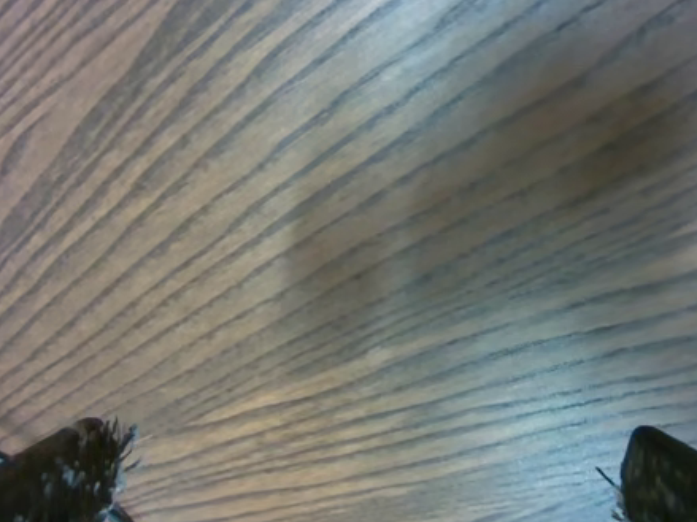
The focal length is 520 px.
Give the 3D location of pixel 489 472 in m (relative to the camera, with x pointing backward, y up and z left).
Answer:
(-0.169, -0.071, -0.047)

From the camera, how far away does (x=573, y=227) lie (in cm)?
13.4

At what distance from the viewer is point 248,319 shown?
0.178m

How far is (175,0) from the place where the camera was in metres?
0.147

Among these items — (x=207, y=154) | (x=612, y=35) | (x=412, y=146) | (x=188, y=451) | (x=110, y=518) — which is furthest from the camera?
(x=110, y=518)

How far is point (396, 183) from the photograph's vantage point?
5.71 inches

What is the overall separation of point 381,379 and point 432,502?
52 millimetres

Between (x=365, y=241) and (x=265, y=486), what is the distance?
0.113 meters

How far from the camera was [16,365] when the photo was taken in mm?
225

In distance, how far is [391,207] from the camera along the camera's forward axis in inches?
5.82

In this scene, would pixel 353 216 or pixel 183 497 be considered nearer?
pixel 353 216

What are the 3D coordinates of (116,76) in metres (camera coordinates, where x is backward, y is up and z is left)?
(-0.161, 0.056, 0.071)

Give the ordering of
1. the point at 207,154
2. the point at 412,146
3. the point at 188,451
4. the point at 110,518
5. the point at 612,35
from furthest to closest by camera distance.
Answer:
the point at 110,518 > the point at 188,451 > the point at 207,154 > the point at 412,146 > the point at 612,35

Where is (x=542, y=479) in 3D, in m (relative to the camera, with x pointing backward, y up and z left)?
(-0.164, -0.072, -0.063)

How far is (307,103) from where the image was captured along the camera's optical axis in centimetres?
14.5

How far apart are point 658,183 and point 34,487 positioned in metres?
0.141

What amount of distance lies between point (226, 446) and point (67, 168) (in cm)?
11.7

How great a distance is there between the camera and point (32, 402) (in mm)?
230

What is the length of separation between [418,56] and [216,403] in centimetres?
14.2

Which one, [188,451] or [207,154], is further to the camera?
[188,451]

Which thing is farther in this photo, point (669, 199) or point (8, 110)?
point (8, 110)

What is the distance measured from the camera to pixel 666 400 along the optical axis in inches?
5.59

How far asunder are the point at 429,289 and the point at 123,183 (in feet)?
0.350
